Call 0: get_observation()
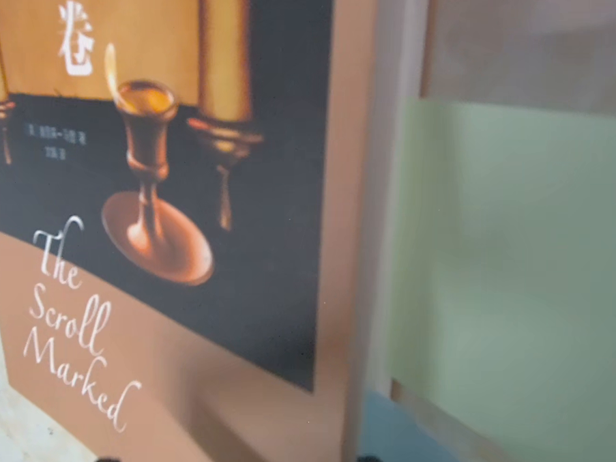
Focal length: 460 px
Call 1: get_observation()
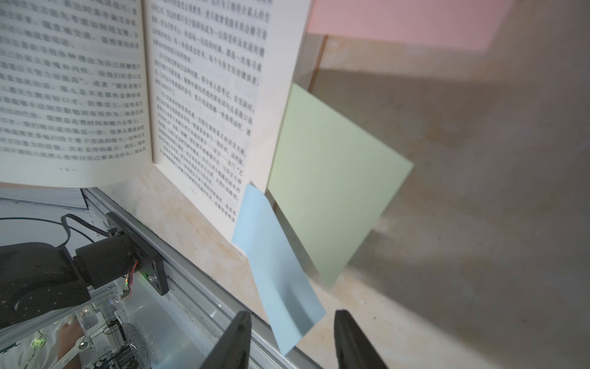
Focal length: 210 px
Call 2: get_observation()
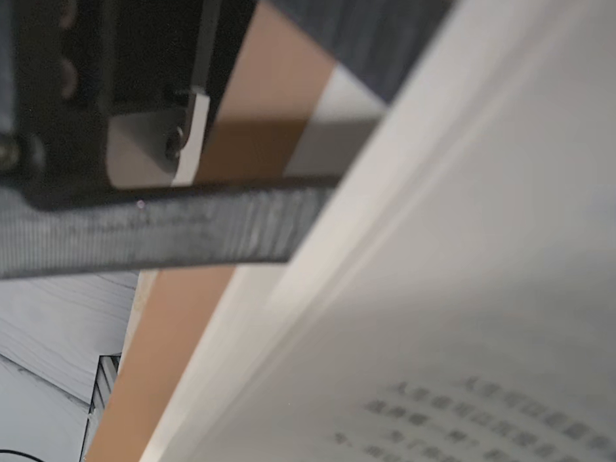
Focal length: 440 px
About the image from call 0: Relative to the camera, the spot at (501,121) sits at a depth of three inches.
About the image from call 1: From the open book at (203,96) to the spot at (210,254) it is five inches.
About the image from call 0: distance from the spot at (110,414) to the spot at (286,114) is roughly four inches
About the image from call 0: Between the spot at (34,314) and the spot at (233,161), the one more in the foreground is the spot at (233,161).
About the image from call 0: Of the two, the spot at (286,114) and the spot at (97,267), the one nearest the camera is the spot at (286,114).
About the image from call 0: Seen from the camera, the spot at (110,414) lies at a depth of five inches.
